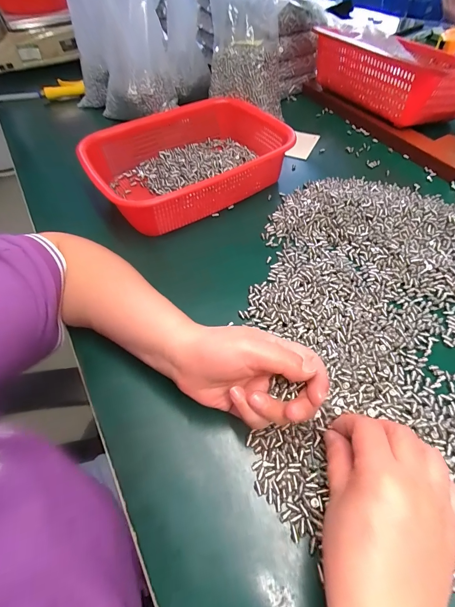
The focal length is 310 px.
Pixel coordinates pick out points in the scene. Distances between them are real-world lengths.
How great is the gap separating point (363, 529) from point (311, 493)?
73mm

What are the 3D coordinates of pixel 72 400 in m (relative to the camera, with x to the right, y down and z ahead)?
(-0.212, 0.129, 0.456)

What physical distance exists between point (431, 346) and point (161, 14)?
128.6 cm

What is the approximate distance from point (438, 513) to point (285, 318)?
19.4cm

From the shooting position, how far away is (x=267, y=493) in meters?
0.26

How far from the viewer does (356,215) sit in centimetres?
40.4

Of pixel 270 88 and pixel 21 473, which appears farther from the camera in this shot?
pixel 270 88

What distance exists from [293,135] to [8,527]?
505mm

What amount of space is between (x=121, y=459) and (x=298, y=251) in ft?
0.96

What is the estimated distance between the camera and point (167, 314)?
0.898ft

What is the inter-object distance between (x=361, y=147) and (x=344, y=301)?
35.2 cm

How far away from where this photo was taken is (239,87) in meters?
0.55

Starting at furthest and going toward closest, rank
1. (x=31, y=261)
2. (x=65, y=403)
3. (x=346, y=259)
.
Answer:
(x=65, y=403) > (x=346, y=259) > (x=31, y=261)

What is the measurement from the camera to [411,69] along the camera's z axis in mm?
455

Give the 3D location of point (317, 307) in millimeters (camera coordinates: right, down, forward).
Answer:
(101, 3, 345)

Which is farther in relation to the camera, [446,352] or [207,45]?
[207,45]

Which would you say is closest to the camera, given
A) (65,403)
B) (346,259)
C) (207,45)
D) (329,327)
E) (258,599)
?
(258,599)

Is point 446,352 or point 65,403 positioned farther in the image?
point 65,403

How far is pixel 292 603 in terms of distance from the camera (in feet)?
0.74

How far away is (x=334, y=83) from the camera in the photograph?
0.58 meters

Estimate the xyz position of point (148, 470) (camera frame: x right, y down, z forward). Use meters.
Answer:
(-0.064, 0.136, 0.276)

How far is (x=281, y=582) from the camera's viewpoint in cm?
23.1

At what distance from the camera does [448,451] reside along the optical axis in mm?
262
